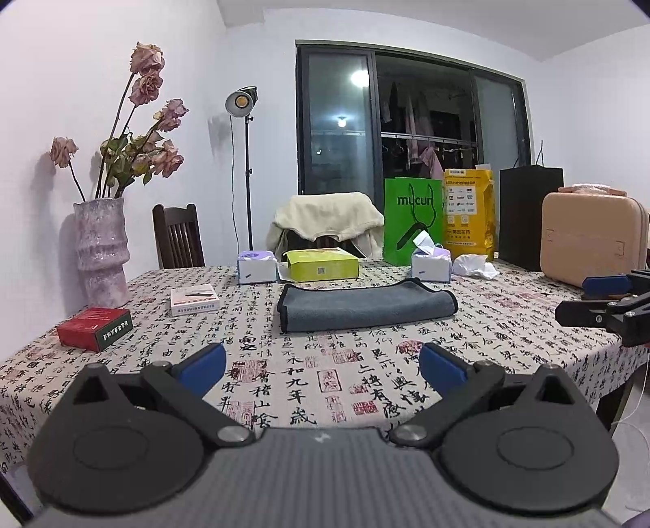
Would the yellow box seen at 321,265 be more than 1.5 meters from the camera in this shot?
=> No
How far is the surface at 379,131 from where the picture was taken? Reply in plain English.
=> Looks like 2.30 meters.
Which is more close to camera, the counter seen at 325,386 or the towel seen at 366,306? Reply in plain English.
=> The nearer one is the counter.
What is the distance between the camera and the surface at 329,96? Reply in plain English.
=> Estimated at 2.22 meters.
